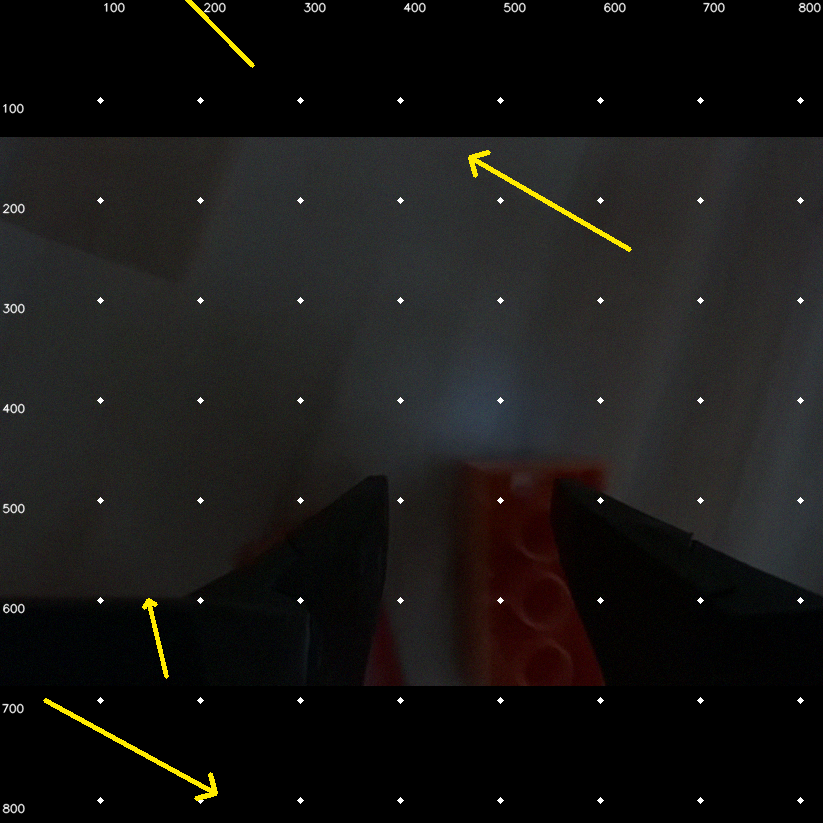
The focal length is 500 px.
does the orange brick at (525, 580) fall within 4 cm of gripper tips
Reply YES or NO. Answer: YES
